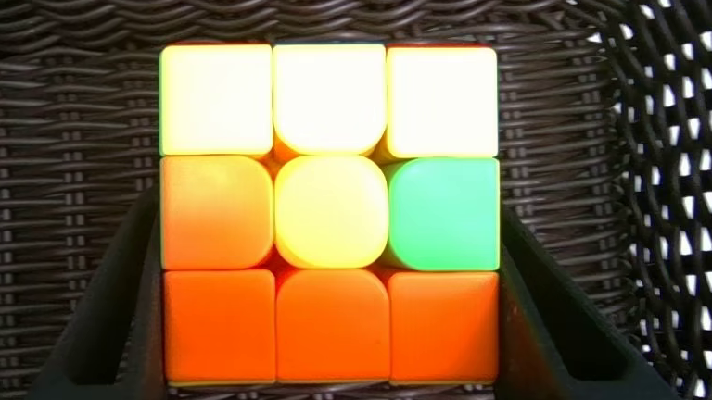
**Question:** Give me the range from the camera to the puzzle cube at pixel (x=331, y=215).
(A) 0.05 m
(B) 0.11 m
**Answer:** B

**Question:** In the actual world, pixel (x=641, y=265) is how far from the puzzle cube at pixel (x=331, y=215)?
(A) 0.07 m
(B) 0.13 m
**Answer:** B

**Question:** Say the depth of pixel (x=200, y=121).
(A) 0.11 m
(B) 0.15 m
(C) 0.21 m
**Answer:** A

